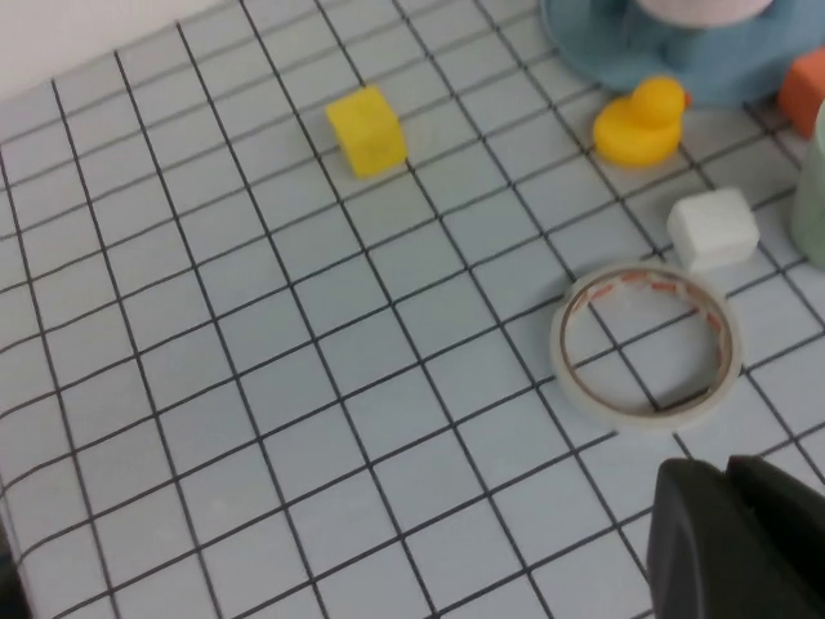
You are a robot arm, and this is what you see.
Q1. Jaw opening for the yellow cube at column 370, row 130, in metres?
A1. 0.038 m

Q2. If I drew a straight line from the yellow cube at column 370, row 130 to the duck at column 638, row 121, how long would it be, in metres?
A2. 0.154 m

Q3. Compute the depth of the yellow cube at column 370, row 130 in camera coordinates. Report lengths in metres.
A3. 0.466 m

